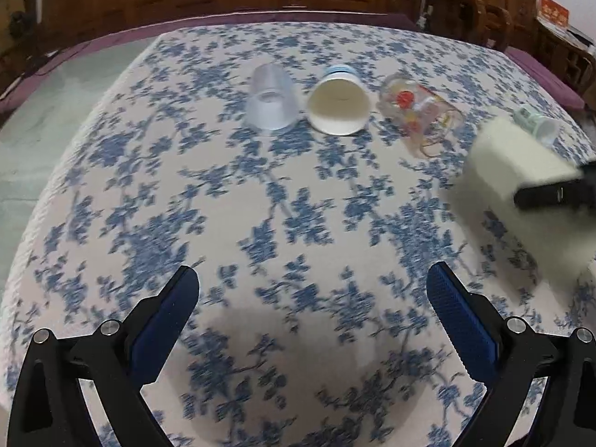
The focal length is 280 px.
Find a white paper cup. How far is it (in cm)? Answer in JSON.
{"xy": [338, 104], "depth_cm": 29.9}
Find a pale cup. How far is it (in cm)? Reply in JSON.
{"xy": [517, 161], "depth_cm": 16.7}
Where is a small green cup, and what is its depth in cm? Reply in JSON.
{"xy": [538, 125], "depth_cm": 31.0}
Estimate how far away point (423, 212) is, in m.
0.254
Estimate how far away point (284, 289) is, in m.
0.199
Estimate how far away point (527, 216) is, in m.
0.156
